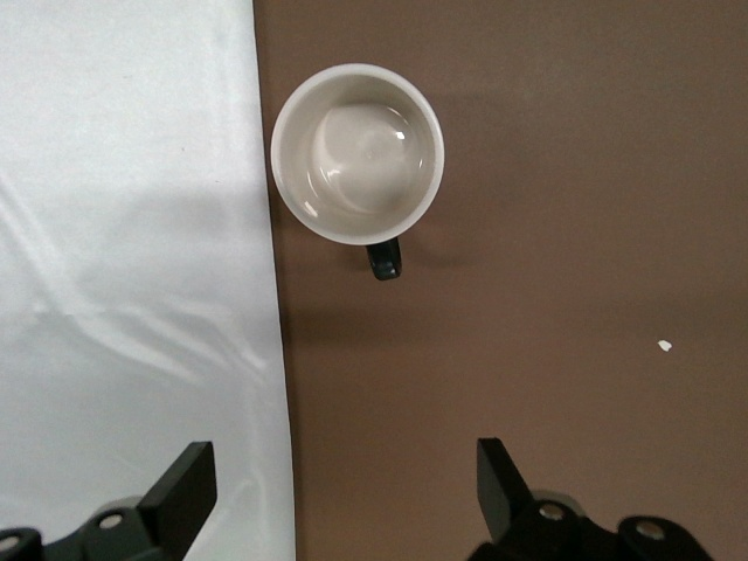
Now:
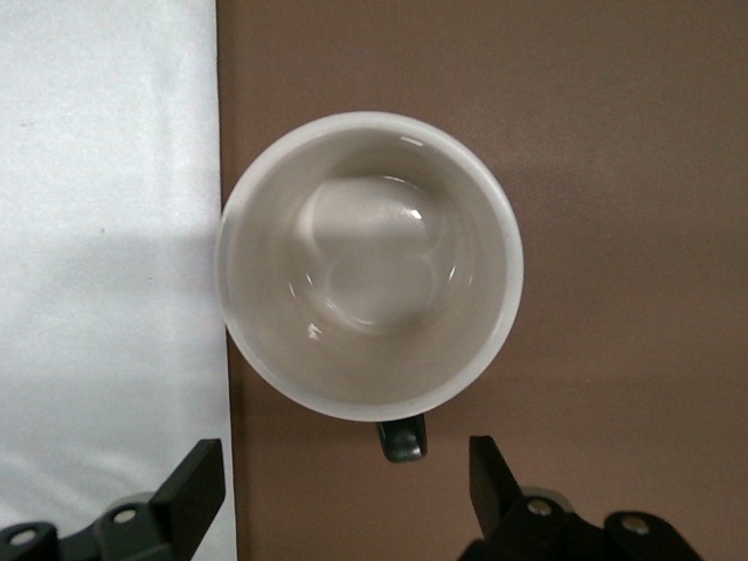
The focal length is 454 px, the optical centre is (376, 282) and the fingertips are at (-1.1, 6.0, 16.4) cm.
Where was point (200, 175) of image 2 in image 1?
[248, 107]
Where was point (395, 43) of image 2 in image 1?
[376, 6]
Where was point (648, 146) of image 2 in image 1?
[553, 74]
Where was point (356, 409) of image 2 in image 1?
[355, 238]
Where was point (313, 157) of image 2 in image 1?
[323, 93]
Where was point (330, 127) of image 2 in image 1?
[332, 74]
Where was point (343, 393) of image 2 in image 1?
[349, 235]
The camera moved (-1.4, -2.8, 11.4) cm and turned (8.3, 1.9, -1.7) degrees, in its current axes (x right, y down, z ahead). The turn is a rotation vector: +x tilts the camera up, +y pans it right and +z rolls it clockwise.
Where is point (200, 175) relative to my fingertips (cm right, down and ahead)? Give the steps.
Match in image 1: (248, 107)
Lens distortion: small
With the camera's turn undone = (248, 107) rotated by (-8.3, -1.9, 1.7) degrees = (242, 174)
Disparity in x = 242 - 200 = 42 px
Pixels from centre = 242 - 376 = -134 px
Depth = (focal length * move right - pixels from centre * move ahead) / disparity = (454 * (-1.4) - (-134) * 11.4) / 42 = (-635.6 - (-1527.6)) / 42 = 892 / 42 = 21.2 cm
Right of the camera = (x - centre x) * depth / focal length = (200 - 376) * 21.2 / 454 = -8.2 cm
Down from the camera = (y - centre y) * depth / focal length = (175 - 282) * 21.2 / 454 = -5.0 cm
Offset = (right, down, depth) - fingertips = (-8.2, -5.0, 21.2) - (-1.1, 6.0, 16.4) = (-7.1, -11.0, 4.8) cm
Between the fingers? no
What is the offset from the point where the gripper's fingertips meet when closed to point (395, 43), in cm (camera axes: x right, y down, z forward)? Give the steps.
Match in image 1: (376, 6)
Lens distortion: small
With the camera's turn undone = (376, 6) rotated by (-8.3, -1.9, 1.7) degrees = (368, 89)
Disparity in y = 89 - 43 = 46 px
Pixels from centre = 89 - 282 = -193 px
Depth = (focal length * move down - pixels from centre * move ahead) / disparity = (454 * (-2.8) - (-193) * 11.4) / 46 = (-1271.2 - (-2200.2)) / 46 = 929 / 46 = 20.2 cm
Right of the camera = (x - centre x) * depth / focal length = (395 - 376) * 20.2 / 454 = 0.8 cm
Down from the camera = (y - centre y) * depth / focal length = (43 - 282) * 20.2 / 454 = -10.6 cm
Offset = (right, down, depth) - fingertips = (0.8, -10.6, 20.2) - (-1.1, 6.0, 16.4) = (1.9, -16.6, 3.8) cm
Between the fingers? no
